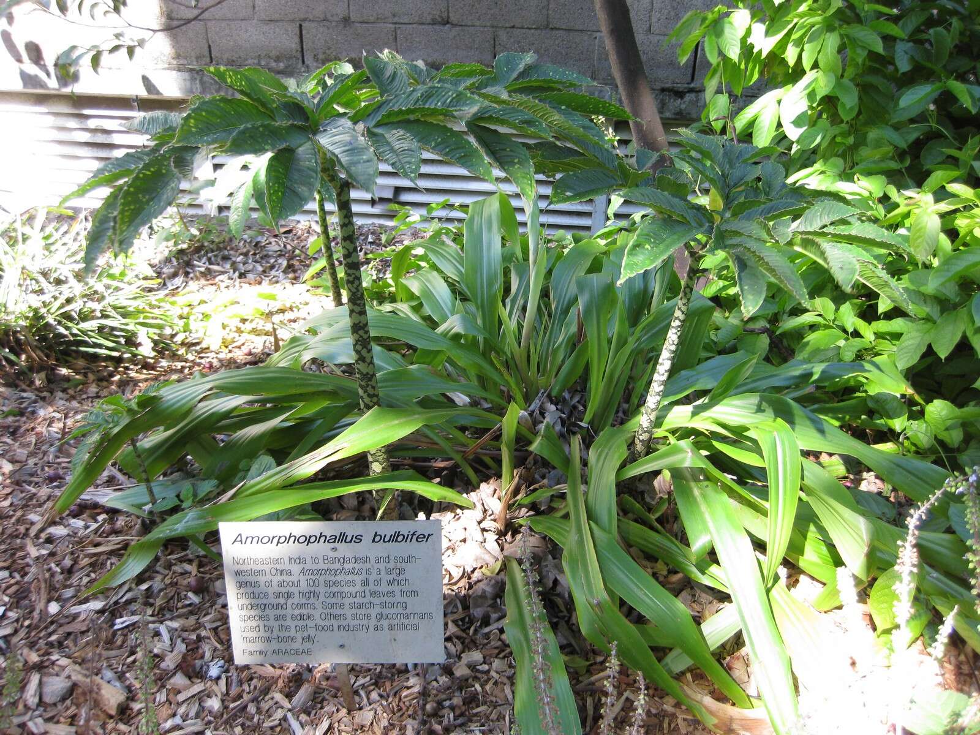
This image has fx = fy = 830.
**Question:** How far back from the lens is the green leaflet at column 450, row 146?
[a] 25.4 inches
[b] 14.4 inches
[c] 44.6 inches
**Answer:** c

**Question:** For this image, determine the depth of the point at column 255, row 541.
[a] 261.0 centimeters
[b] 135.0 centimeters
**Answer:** b

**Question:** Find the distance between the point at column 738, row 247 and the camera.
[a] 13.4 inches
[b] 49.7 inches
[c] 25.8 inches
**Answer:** b

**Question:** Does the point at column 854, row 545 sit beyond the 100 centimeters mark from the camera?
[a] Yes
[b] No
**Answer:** a

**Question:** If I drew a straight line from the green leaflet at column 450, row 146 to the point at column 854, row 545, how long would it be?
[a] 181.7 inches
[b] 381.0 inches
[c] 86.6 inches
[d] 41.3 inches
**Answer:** d

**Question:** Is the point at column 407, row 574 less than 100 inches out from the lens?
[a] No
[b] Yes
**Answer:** b

